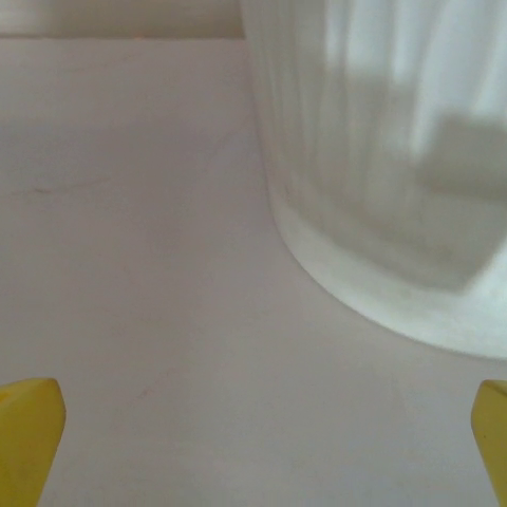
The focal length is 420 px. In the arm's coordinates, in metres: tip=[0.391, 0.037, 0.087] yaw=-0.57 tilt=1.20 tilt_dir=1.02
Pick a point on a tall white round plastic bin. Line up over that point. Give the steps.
Tall white round plastic bin: at (431, 127)
Where the gripper would land: (275, 482)
Offset right in the image ≈ 0.043 m
Offset up in the image ≈ 0.056 m
Image right, in the arm's axes = (cos(yaw), sin(yaw)) = (cos(-0.57), sin(-0.57)) = (0.842, -0.540)
Image up, in the arm's axes = (-sin(yaw), cos(yaw)) = (0.540, 0.842)
Move = offset right × image right + offset up × image up = 0.043 × (0.842, -0.540) + 0.056 × (0.540, 0.842) = (0.066, 0.024) m
Goal = tip + move = (0.391, 0.037) + (0.066, 0.024) = (0.457, 0.061) m
Length of the move = √(0.066² + 0.024²) = 0.070 m
Lined up before moving (within 0.02 m)? 0.070 ≥ 0.02, so no
